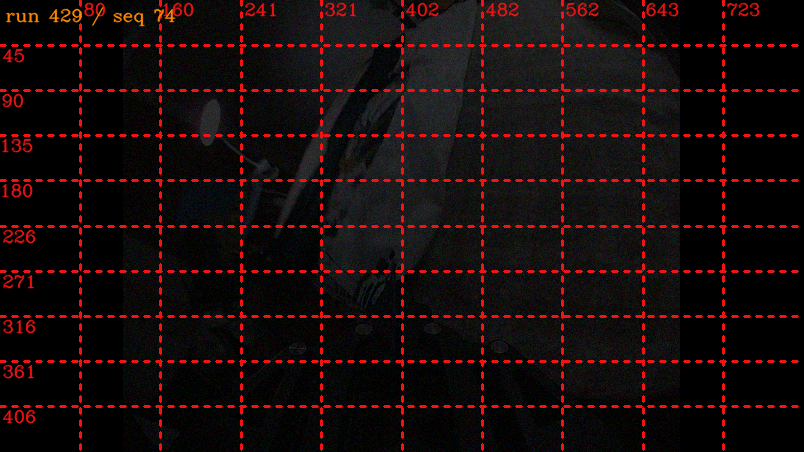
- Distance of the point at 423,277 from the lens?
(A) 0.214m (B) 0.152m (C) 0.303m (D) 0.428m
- (B) 0.152m
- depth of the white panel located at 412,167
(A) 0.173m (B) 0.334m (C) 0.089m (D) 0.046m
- (A) 0.173m
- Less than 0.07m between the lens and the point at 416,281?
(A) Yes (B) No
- (B) No
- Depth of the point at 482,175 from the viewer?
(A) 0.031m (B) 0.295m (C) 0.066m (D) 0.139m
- (D) 0.139m
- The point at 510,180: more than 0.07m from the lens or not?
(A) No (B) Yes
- (B) Yes
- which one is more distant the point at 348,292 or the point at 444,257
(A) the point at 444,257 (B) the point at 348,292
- (B) the point at 348,292
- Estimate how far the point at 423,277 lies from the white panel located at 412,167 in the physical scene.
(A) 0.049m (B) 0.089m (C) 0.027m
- (B) 0.089m
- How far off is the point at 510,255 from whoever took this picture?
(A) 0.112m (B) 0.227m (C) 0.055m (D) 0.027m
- (A) 0.112m
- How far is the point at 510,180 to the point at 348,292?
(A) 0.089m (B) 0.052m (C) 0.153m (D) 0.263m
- (C) 0.153m
